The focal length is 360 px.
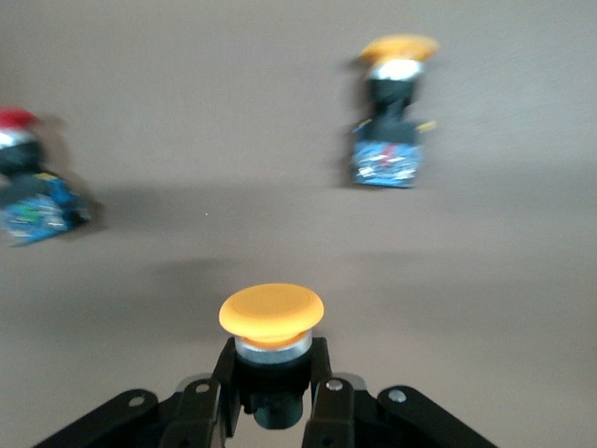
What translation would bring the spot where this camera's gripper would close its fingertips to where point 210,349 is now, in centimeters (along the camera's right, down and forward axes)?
(-5.5, 3.1, 9.8)

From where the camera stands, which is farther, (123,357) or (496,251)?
(123,357)

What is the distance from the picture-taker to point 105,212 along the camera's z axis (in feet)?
0.806

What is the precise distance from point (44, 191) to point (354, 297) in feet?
0.684

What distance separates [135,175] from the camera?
0.789 feet

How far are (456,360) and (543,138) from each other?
162mm

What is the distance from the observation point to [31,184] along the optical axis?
216mm

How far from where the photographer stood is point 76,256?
252 mm

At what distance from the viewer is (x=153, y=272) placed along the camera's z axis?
253 mm

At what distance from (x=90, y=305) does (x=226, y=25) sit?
213mm

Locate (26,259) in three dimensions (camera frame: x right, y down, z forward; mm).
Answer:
(-194, 24, 253)

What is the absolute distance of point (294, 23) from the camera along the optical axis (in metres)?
0.221

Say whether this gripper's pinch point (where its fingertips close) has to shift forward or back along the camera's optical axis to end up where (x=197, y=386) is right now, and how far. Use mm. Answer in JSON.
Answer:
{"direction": "back", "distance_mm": 47}

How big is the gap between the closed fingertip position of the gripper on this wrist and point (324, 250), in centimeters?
9.7

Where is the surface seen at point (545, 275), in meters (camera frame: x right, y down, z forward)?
(0.167, 0.034, 0.245)

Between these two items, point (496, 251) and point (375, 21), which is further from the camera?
point (496, 251)

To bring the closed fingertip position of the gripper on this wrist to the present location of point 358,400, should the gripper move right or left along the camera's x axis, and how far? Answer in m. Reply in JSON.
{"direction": "right", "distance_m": 0.029}

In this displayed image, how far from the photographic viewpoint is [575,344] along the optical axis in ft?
0.831

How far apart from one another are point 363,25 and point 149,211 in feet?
0.599

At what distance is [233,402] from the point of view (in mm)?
131

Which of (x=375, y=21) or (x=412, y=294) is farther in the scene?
(x=412, y=294)

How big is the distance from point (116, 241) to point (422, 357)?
0.760ft

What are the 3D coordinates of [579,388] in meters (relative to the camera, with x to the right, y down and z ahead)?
(0.202, 0.118, 0.259)

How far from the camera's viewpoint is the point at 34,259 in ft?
0.831

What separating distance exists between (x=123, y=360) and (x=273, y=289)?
0.178 m
